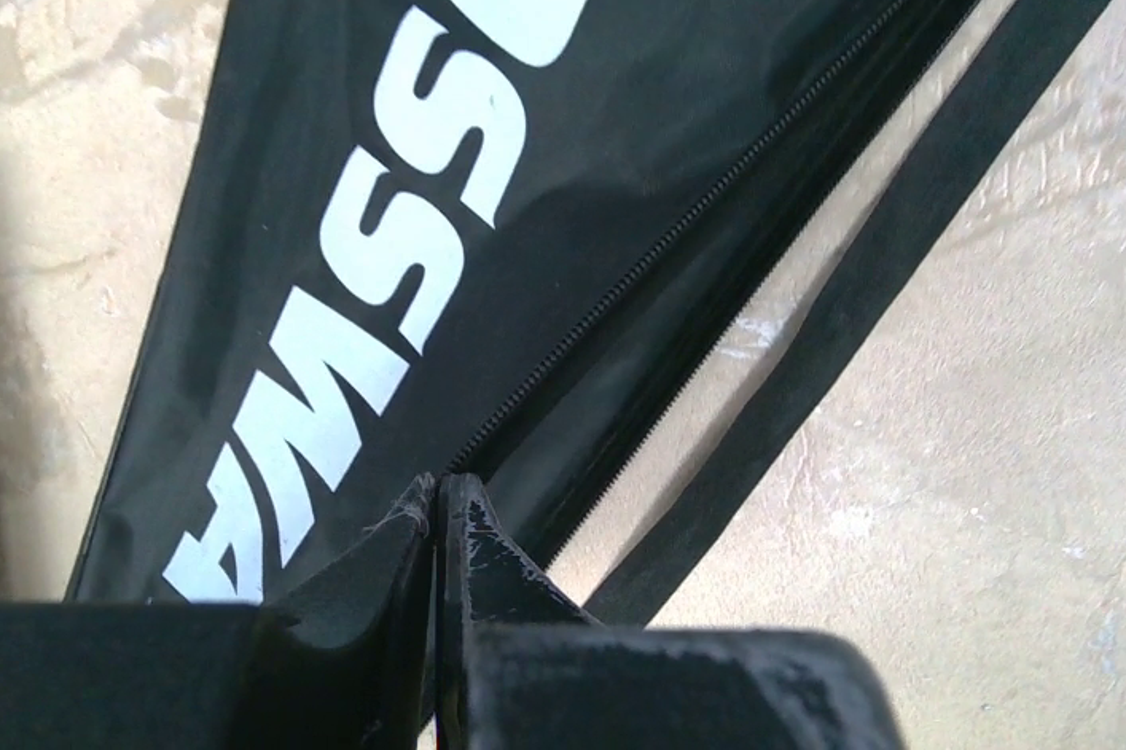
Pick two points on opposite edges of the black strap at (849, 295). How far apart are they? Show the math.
Actual size ≈ 1.7 cm
Edges: (829, 281), (879, 317)
Size in the image = √((879 − 829)² + (317 − 281)²) = 62 px
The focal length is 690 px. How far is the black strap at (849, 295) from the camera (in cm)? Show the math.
Distance = focal length × actual size / size in the image = 690 × 1.7 / 62 = 18.9 cm
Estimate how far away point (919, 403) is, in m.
0.19
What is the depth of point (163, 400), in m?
0.23
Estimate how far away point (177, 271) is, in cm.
22.4
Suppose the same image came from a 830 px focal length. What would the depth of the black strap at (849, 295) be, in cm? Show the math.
Distance = focal length × actual size / size in the image = 830 × 1.7 / 62 = 22.8 cm
